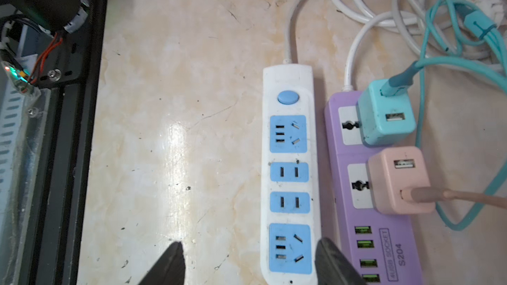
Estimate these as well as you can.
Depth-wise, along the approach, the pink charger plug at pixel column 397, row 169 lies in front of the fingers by 6.4 centimeters.
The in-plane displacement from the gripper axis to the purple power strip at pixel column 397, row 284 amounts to 11.1 centimeters right and 9.5 centimeters down.
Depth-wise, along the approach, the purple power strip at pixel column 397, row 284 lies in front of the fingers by 4.2 centimeters.
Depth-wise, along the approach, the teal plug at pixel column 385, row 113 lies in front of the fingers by 9.1 centimeters.
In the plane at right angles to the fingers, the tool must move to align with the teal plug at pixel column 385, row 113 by 9.9 centimeters right and 1.3 centimeters up.
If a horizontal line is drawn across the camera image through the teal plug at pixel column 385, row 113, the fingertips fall below it.
